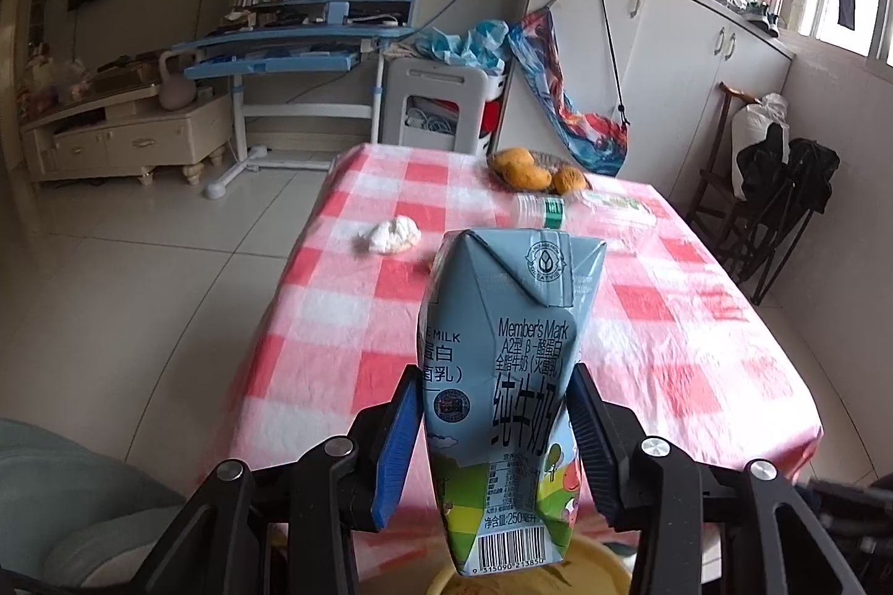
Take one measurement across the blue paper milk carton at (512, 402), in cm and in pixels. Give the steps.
Real span ≈ 4.2 cm
Edges: (421, 392), (564, 408)
Span in pixels = √((564 - 421)² + (408 - 392)²) = 144 px
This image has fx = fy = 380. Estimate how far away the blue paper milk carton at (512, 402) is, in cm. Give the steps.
Distance = focal length × real span / span in pixels = 380 × 4.2 / 144 = 11.1 cm
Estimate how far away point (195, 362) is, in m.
0.619
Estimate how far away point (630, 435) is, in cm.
8.3
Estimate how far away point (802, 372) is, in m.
0.986
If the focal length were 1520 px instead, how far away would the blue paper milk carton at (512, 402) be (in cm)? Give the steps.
Distance = focal length × real span / span in pixels = 1520 × 4.2 / 144 = 44.3 cm
